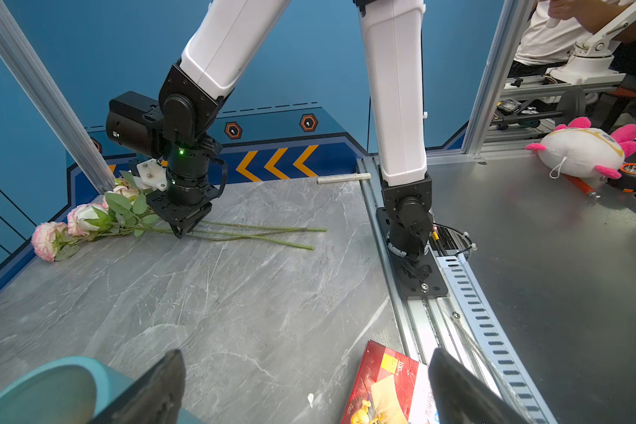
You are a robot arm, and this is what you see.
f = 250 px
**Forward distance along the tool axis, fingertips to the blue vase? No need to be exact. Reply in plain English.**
Roughly 1 inch ahead of the tips.

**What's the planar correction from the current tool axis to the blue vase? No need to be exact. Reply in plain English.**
Correction is 6 inches left and 2 inches down.

